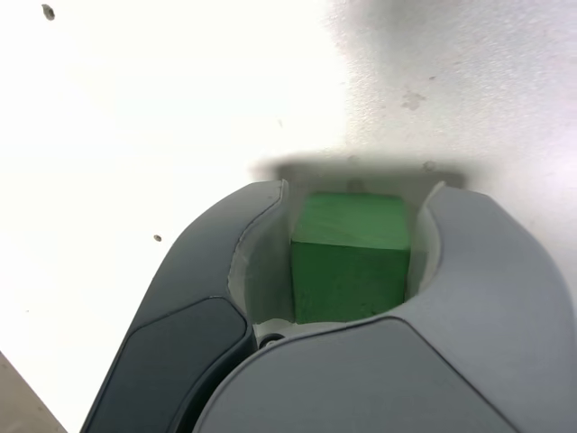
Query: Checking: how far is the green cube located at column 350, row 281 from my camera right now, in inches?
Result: Looks like 4.6in.
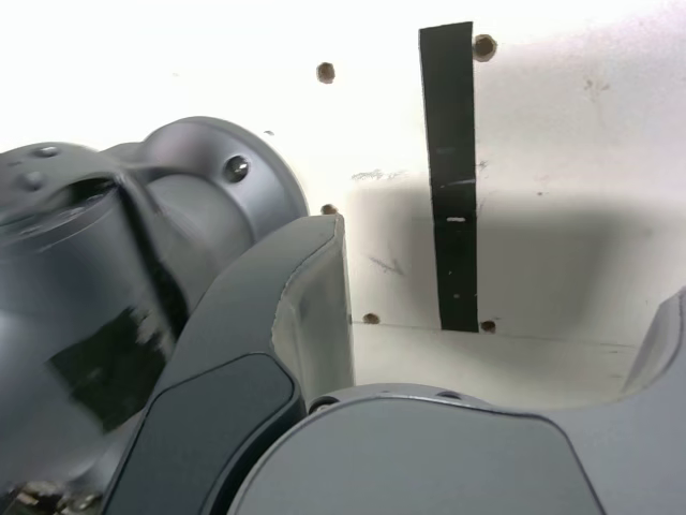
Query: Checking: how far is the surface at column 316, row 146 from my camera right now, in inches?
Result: Looks like 7.7in.
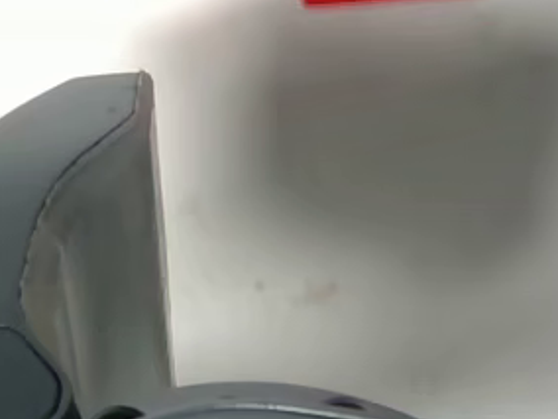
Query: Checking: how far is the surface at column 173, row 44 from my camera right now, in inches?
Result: Looks like 8.3in.
